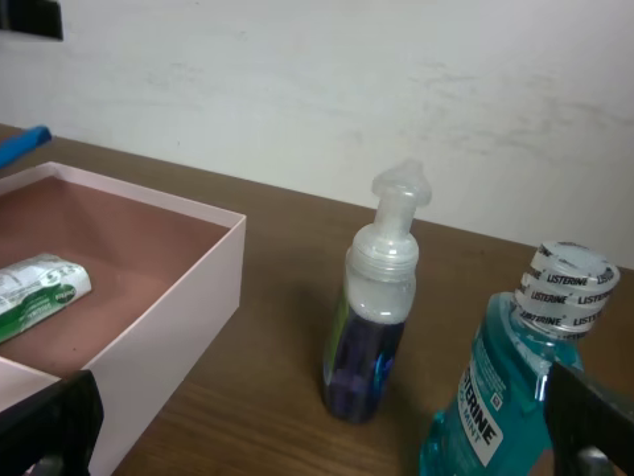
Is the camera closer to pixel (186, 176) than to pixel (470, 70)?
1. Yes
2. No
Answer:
2
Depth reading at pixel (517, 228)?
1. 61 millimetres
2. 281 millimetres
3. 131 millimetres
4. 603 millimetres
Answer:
4
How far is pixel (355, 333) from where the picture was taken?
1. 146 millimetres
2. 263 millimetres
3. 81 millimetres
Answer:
2
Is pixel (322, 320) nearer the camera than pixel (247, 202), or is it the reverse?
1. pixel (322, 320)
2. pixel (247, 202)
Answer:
1
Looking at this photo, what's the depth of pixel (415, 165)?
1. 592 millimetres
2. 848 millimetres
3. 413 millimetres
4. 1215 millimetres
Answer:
1
